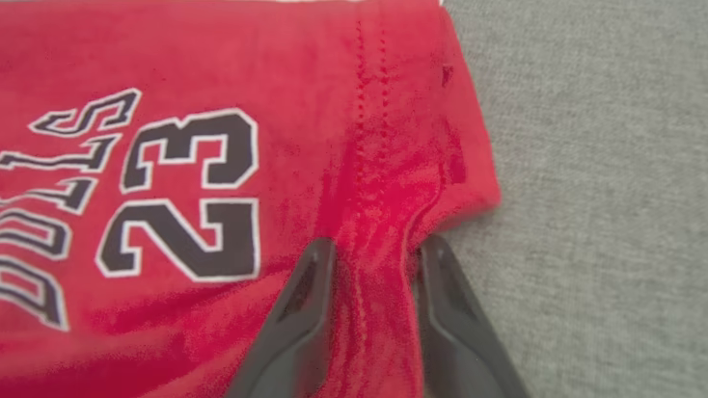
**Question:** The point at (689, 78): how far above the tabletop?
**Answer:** Its height is 0.0 centimeters.

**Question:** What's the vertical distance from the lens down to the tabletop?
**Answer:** The camera is at 8.4 centimeters.

